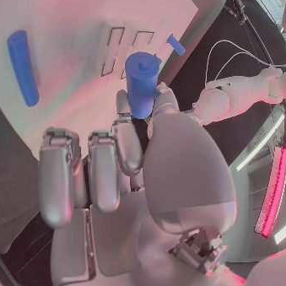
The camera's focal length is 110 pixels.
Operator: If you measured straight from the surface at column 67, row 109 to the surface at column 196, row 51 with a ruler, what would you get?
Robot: 730 mm.
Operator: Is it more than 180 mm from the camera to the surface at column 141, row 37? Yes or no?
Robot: No.
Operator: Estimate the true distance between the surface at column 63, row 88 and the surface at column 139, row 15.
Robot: 116 mm.
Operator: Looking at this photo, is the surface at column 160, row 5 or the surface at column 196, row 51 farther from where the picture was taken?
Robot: The surface at column 196, row 51.
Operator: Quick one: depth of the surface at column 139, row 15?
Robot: 104 mm.
